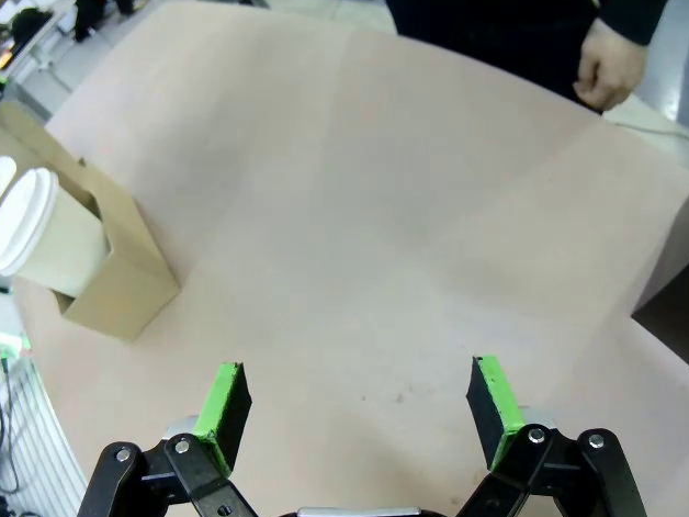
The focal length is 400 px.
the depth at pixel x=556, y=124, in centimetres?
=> Roughly 31.4 cm.
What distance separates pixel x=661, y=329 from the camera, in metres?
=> Roughly 0.212 m.
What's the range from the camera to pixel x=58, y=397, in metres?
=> Roughly 0.362 m.
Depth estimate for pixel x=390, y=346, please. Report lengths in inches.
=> Roughly 11.2 in.
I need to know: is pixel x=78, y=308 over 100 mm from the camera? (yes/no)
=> Yes.
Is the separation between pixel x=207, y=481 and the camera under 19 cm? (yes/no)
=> Yes.
